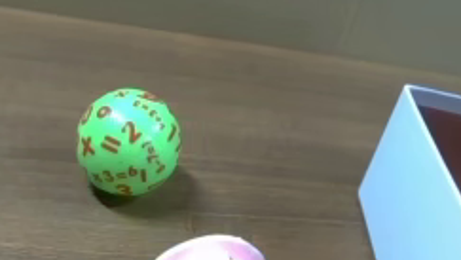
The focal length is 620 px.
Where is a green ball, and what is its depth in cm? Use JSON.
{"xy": [128, 143], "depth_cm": 35.3}
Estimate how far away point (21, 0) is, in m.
0.59
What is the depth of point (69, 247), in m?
0.34
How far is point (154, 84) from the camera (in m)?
0.52
